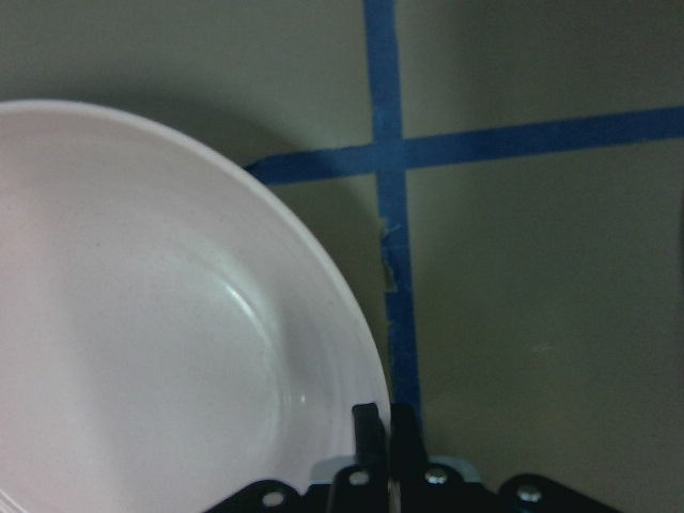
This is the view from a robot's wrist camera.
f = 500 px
[request] What's the camera depth reading for the surface at 534,273? Answer in metres.
[reply] 0.173
[request] Of the surface at 160,465 and the surface at 356,454, which is a longer way from the camera?
[reply] surface at 160,465
[request] depth of the surface at 389,444
Answer in metres.
[reply] 0.137
[request] The surface at 534,273 is how far from the surface at 160,465? Answer in metres.
[reply] 0.150
[request] What's the camera's distance to the surface at 428,34? Answer in metres.
[reply] 0.157
